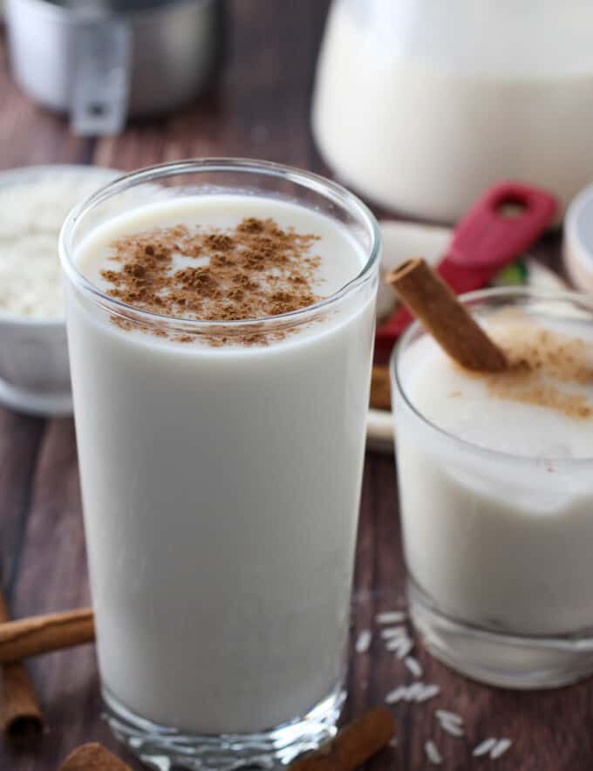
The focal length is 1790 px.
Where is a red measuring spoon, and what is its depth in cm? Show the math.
Location: (481, 245)
Opposite edges: (375, 350), (541, 189)
Size in pixels = sqrt((541 - 375)^2 + (350 - 189)^2) = 231 px
Physical size: about 7.8 cm
Distance = focal length * physical size / size in pixels = 1790 * 7.8 / 231 = 60.4 cm
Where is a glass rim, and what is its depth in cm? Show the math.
Location: (221, 166)
Opposite edges: (58, 242), (378, 231)
Size in pixels = sqrt((378 - 58)^2 + (242 - 231)^2) = 320 px
Physical size: about 7.2 cm
Distance = focal length * physical size / size in pixels = 1790 * 7.2 / 320 = 40.3 cm
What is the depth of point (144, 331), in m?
0.379
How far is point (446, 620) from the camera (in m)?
0.476
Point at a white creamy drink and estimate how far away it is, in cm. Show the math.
Location: (220, 456)
Opposite edges: (220, 731), (224, 194)
Size in pixels = sqrt((224 - 220)^2 + (731 - 194)^2) = 537 px
Physical size: about 12.1 cm
Distance = focal length * physical size / size in pixels = 1790 * 12.1 / 537 = 40.3 cm
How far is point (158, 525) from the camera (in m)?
0.407
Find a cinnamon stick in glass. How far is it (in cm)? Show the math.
Location: (446, 317)
Opposite edges: (398, 267), (496, 371)
Size in pixels = sqrt((496 - 398)^2 + (371 - 267)^2) = 143 px
Physical size: about 3.7 cm
Distance = focal length * physical size / size in pixels = 1790 * 3.7 / 143 = 46.3 cm
